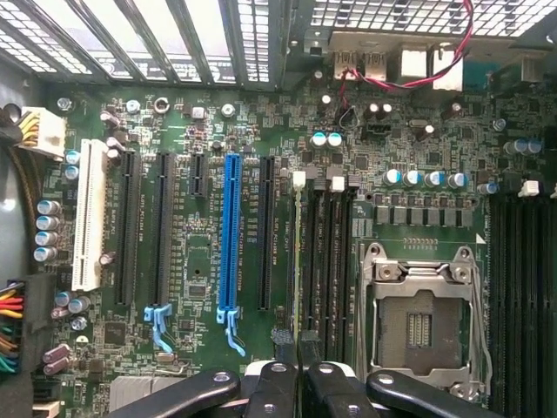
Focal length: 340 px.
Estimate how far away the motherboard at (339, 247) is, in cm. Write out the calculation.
Physical size ≈ 27.0 cm
Edge pixels: (56, 251), (498, 245)
Size in the image = √((498 - 56)² + (251 - 245)²) = 442 px
Depth = focal length × physical size / size in the image = 340 × 27.0 / 442 = 20.8 cm
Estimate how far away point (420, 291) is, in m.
0.206
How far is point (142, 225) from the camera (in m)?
0.207
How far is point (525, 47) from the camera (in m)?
0.187
